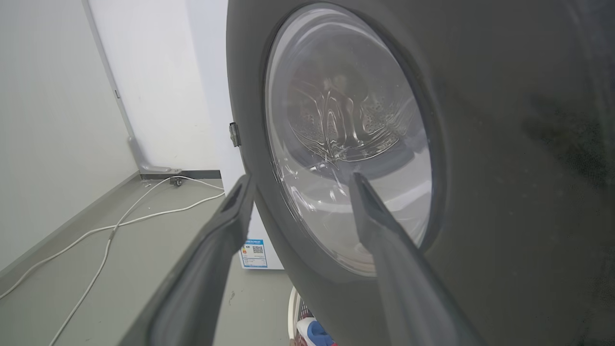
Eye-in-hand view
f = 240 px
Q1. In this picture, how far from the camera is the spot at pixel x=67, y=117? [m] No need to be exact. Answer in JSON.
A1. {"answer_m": 0.84}

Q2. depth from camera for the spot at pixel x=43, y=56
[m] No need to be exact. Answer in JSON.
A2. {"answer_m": 0.75}

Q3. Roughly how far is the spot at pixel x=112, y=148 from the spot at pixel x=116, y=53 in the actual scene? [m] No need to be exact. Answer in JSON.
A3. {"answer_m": 0.41}

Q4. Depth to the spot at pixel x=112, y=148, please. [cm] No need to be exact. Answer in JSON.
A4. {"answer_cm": 105}

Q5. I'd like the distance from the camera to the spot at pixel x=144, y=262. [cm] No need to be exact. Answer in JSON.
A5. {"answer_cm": 78}

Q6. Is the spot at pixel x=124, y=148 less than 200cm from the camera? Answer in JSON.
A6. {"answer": true}

